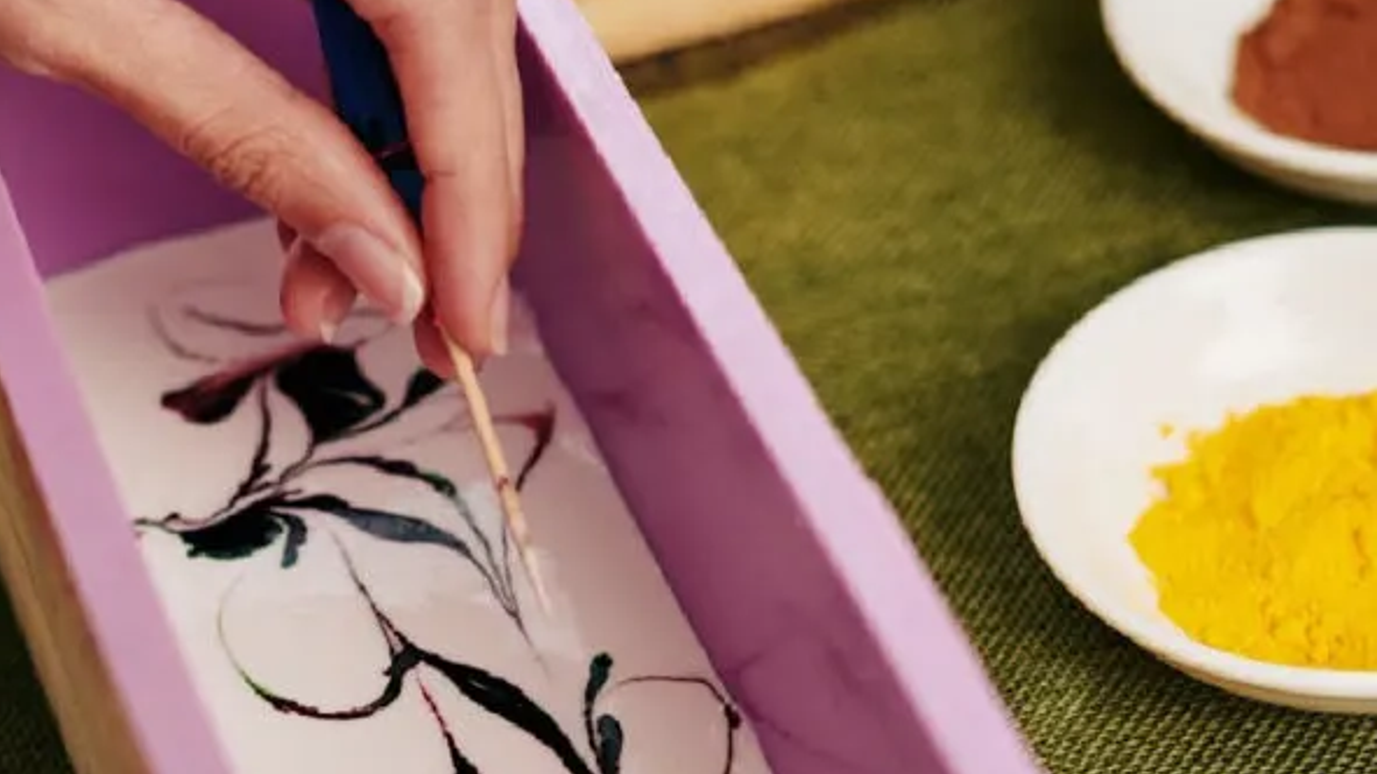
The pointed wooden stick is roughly 0.3 cm across.
